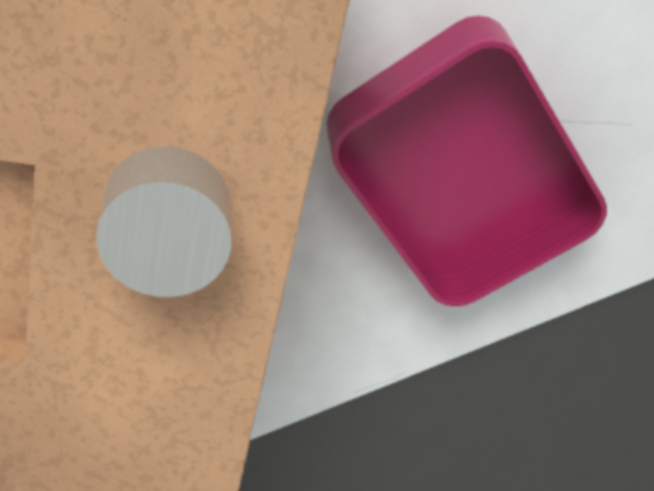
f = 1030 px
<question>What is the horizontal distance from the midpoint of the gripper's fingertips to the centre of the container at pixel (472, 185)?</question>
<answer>approximately 9.3 cm</answer>
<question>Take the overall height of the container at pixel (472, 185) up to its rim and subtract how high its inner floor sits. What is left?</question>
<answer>approximately 1.8 cm</answer>
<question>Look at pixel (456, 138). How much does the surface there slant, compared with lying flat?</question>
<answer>approximately 0°</answer>
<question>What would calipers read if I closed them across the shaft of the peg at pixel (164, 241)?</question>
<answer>approximately 3.1 cm</answer>
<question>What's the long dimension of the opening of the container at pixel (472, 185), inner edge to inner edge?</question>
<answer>approximately 7.4 cm</answer>
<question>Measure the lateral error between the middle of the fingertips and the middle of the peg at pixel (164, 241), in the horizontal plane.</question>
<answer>approximately 3.3 cm</answer>
